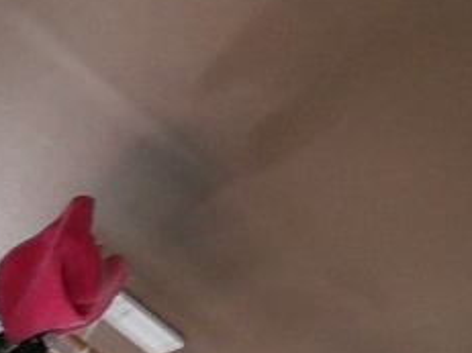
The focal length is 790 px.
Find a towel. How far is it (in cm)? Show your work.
Location: (52, 274)
Endpoints: (2, 328), (100, 247)
Size in the image = sqrt((100 - 2)^2 + (328 - 247)^2) = 127 px
Physical size ≈ 12.0 cm
Distance from the camera = focal length * physical size / size in the image = 790 * 12.0 / 127 = 74.6 cm
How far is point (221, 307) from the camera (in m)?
1.088
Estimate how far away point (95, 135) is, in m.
0.922
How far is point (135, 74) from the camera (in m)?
0.804
